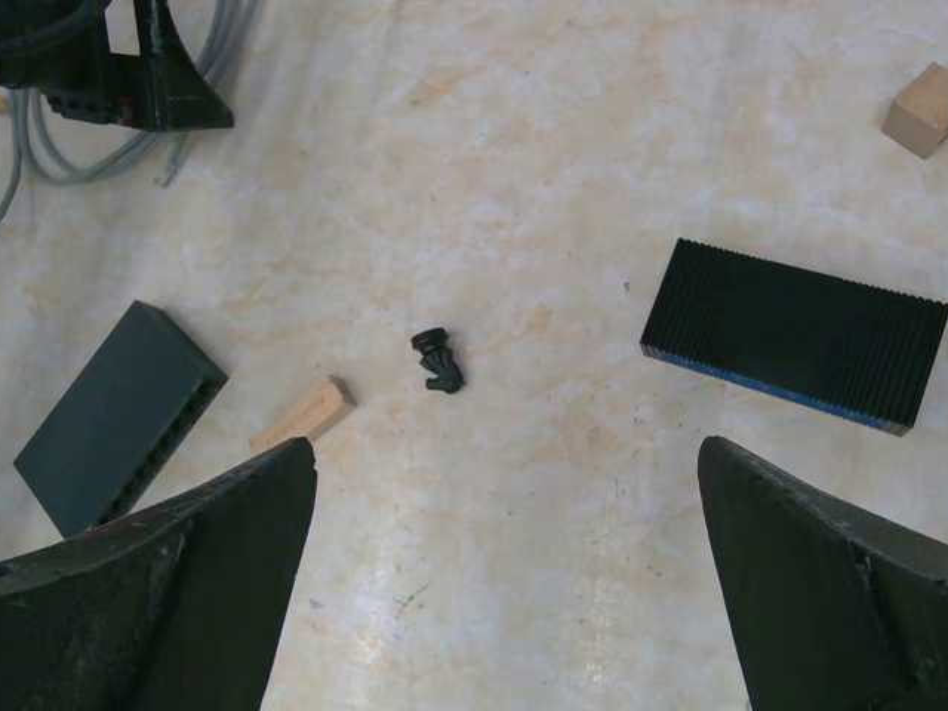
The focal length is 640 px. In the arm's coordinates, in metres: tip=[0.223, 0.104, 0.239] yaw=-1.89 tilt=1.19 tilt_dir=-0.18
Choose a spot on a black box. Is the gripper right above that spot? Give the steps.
Black box: pixel (150, 381)
Spot straight below the gripper: (643, 512)
Gap right in the image ≈ -0.347 m
Gap up in the image ≈ 0.097 m
Image right, in the arm's axes = (cos(yaw), sin(yaw)) = (cos(-1.89), sin(-1.89)) = (-0.314, -0.949)
Image up, in the arm's axes = (-sin(yaw), cos(yaw)) = (0.949, -0.314)
Move = gap right · image right + gap up · image up = -0.347 · (-0.314, -0.949) + 0.097 · (0.949, -0.314) = (0.201, 0.299) m
Goal = tip + move = (0.223, 0.104) + (0.201, 0.299) = (0.424, 0.403) m
Length of the move = √(0.201² + 0.299²) = 0.360 m
Lined up (within 0.02 m)? 0.360 ≥ 0.02, so no
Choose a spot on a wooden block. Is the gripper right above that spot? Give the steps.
Wooden block: pixel (935, 102)
Spot straight below the gripper: (643, 512)
Gap right in the image ≈ 0.170 m
Gap up in the image ≈ 0.204 m
Image right, in the arm's axes = (cos(yaw), sin(yaw)) = (cos(-1.89), sin(-1.89)) = (-0.314, -0.949)
Image up, in the arm's axes = (-sin(yaw), cos(yaw)) = (0.949, -0.314)
Move = gap right · image right + gap up · image up = 0.170 · (-0.314, -0.949) + 0.204 · (0.949, -0.314) = (0.140, -0.225) m
Goal = tip + move = (0.223, 0.104) + (0.140, -0.225) = (0.363, -0.121) m
Length of the move = √(0.140² + (-0.225)²) = 0.265 m
Lined up (within 0.02 m)? 0.265 ≥ 0.02, so no
